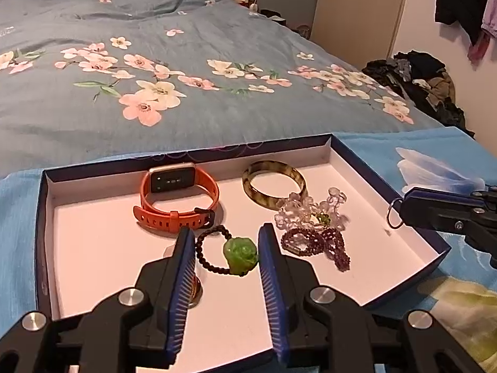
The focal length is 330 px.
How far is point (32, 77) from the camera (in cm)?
53.1
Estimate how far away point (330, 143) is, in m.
0.355
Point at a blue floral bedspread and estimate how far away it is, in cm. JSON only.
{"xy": [66, 71], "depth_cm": 55.7}
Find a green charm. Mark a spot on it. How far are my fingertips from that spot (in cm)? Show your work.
Where the fingertips would meet: pixel (224, 236), depth: about 13.1 cm
Green charm: pixel (240, 250), depth: about 12.1 cm
Forward = object depth - fingertip depth = 12.1 - 13.1 = -1.0 cm
Right of the fingertips: about 0.6 cm
Down from the fingertips: about 0.3 cm
Straight-line distance = sqrt(forward^2 + right^2 + down^2) = sqrt((-1.0)^2 + 0.6^2 + 0.3^2) = 1.2 cm
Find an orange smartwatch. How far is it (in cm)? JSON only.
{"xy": [178, 176], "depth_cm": 28.1}
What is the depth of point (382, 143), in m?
0.407
